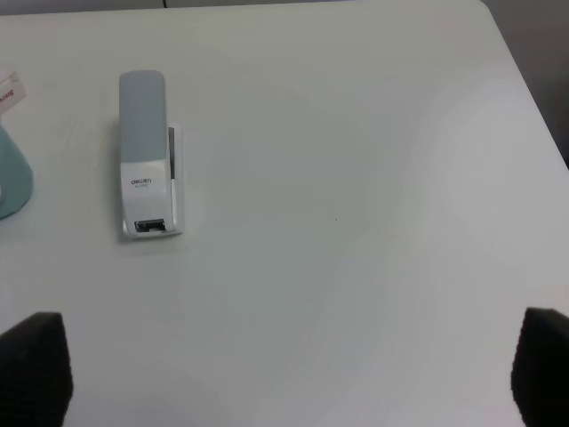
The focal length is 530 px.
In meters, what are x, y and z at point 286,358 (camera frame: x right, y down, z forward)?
(0.003, 0.103, 0.389)

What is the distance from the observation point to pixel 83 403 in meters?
0.371

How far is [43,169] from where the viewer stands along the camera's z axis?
498 mm

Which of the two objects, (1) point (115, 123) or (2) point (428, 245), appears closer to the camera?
(2) point (428, 245)

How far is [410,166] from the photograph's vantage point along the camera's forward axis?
0.496m

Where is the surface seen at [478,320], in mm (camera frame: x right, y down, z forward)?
(147, 78, 404)

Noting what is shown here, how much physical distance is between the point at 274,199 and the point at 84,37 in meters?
0.319

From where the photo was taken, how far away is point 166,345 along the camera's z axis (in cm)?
39.6

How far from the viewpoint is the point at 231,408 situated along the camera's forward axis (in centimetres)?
36.8

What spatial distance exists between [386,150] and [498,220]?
0.118 metres

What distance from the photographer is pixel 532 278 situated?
16.72 inches

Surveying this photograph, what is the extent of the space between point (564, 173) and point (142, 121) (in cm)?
37.3

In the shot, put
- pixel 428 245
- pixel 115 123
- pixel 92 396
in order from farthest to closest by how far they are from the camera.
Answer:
pixel 115 123
pixel 428 245
pixel 92 396

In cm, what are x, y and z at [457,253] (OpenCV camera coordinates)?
(14.3, 3.0, 43.9)

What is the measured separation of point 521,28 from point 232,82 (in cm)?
52.6

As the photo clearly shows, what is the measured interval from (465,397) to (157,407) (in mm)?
211

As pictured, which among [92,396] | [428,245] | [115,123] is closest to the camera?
[92,396]

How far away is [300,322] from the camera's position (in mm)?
405

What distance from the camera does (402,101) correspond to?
547 millimetres

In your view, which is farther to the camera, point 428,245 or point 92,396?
point 428,245

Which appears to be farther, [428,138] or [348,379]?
[428,138]

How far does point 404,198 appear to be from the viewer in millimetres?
474

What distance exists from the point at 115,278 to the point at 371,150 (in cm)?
25.7
